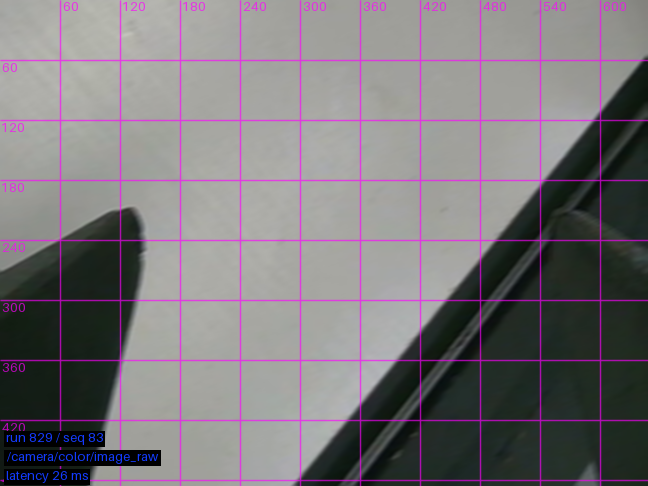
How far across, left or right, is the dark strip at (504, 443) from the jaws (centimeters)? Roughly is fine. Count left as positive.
-9
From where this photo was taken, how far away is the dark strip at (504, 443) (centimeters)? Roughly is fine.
46
